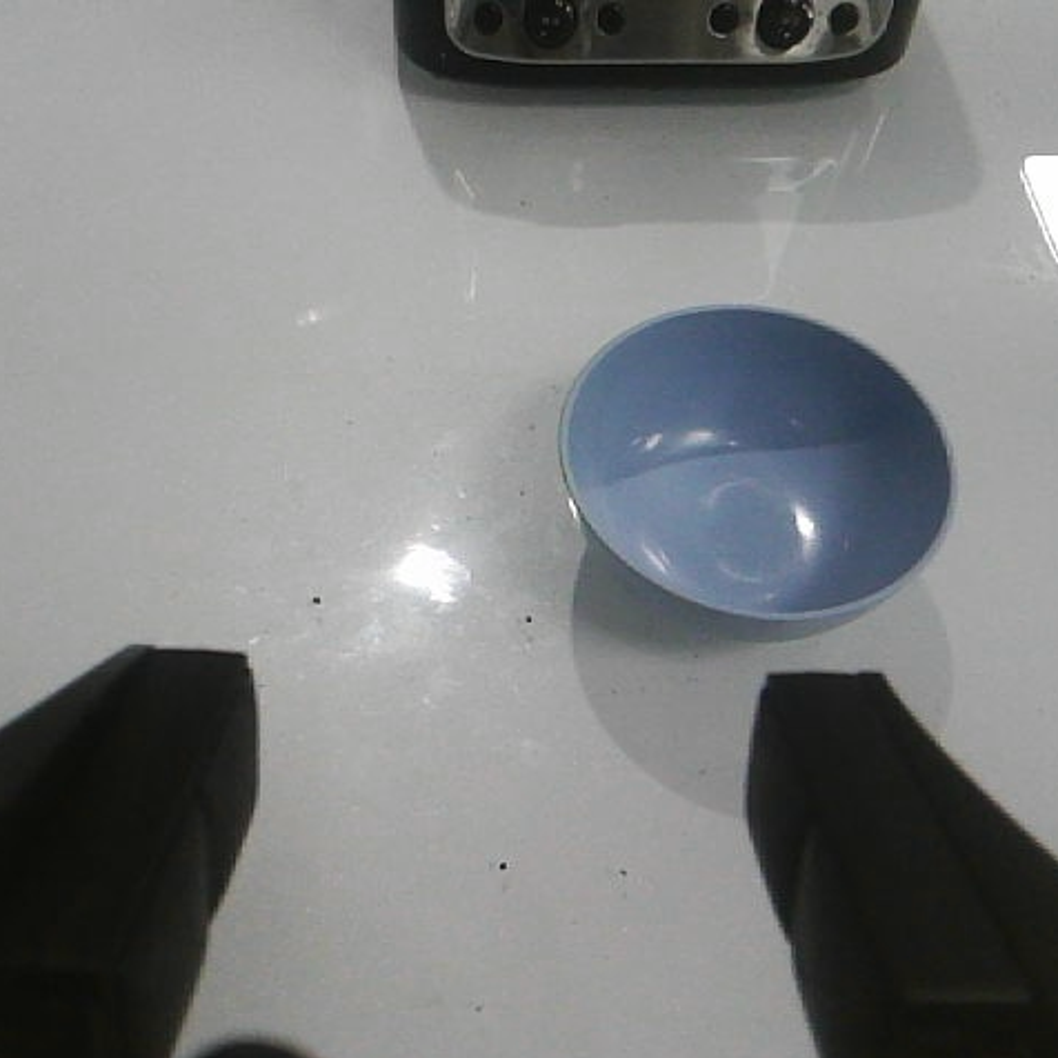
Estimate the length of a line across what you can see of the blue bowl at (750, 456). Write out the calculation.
True span ~ 13.3 cm
Edges: (572, 393), (942, 534)
Span in the image = sqrt((942 - 572)**2 + (534 - 393)**2) = 396 px
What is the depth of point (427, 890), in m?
0.34
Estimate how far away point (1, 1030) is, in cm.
7.2
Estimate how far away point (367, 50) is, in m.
0.60
